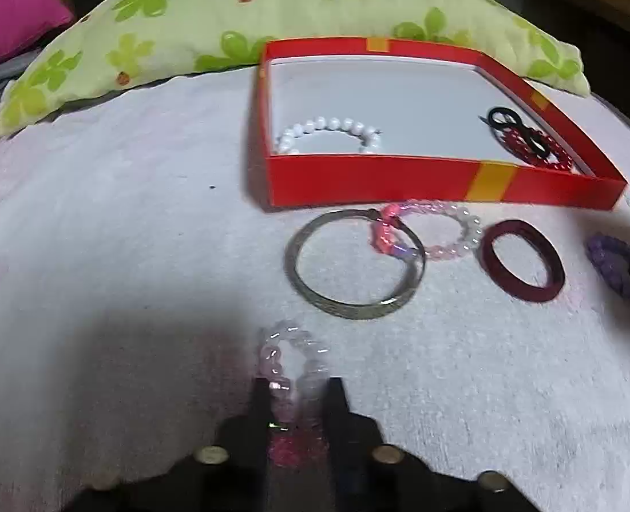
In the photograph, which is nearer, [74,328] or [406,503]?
[406,503]

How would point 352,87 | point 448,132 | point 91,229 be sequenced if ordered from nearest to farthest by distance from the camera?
point 91,229, point 448,132, point 352,87

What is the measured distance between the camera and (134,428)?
112 millimetres

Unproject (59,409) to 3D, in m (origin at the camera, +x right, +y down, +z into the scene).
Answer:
(-0.112, 0.064, 0.113)

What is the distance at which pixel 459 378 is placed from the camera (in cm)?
12.8

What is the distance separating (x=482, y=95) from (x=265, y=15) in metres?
0.254

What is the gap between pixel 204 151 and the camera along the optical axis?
236mm

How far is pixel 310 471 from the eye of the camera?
0.107 meters

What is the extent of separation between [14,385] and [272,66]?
0.368m

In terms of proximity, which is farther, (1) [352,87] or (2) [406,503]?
(1) [352,87]

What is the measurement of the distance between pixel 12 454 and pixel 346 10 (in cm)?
48.8

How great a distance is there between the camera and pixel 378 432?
0.088 meters

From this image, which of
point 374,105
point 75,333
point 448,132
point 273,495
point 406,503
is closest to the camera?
point 406,503

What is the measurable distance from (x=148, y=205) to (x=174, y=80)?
0.253m

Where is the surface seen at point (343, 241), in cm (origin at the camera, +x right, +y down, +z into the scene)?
(1.4, -0.7, 17.7)

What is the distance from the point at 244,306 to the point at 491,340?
11.1 centimetres

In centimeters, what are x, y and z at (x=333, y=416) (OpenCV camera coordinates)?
(0.6, 4.7, 9.5)

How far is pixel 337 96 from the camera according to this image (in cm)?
28.4

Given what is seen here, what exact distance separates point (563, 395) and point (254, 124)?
0.879 ft

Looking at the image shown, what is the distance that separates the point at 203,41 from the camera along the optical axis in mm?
337

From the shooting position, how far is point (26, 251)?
6.88 inches

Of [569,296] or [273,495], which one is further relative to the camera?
[569,296]

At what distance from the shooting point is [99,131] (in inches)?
10.97
